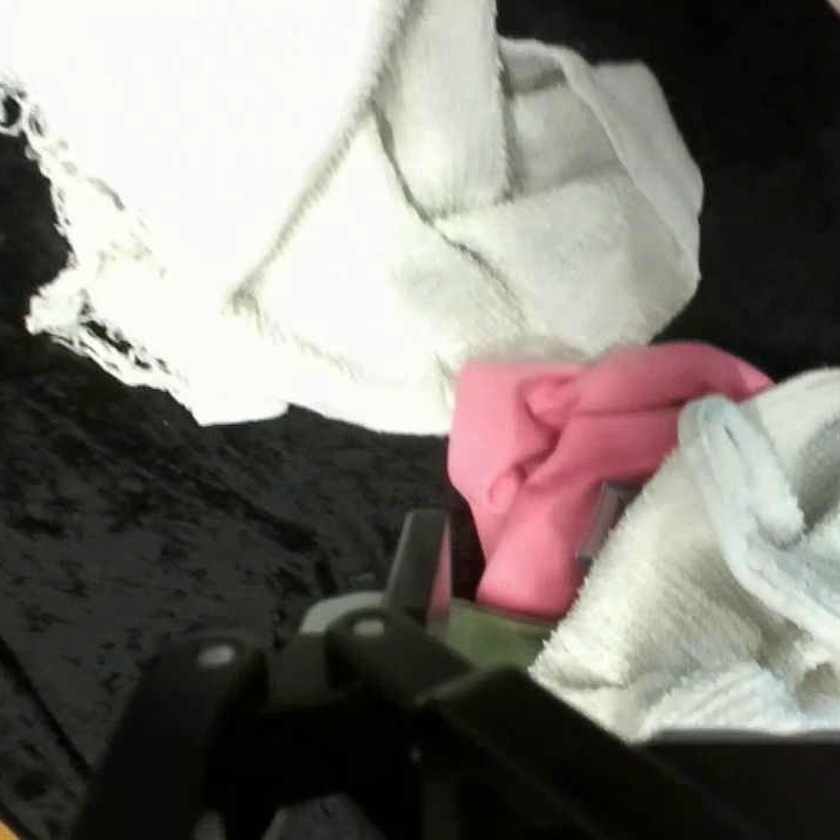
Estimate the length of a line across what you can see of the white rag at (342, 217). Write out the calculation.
Physical size ≈ 24.7 cm
Edges: (58, 217), (695, 217)
Size in the image = 695 - 58 = 637 px
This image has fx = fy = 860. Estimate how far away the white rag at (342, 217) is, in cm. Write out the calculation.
Distance = focal length × physical size / size in the image = 860 × 24.7 / 637 = 33.3 cm
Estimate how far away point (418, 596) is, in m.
0.126
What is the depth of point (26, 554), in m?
0.402
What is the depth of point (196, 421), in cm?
37.4
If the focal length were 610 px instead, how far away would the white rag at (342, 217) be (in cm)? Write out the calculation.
Distance = focal length × physical size / size in the image = 610 × 24.7 / 637 = 23.7 cm
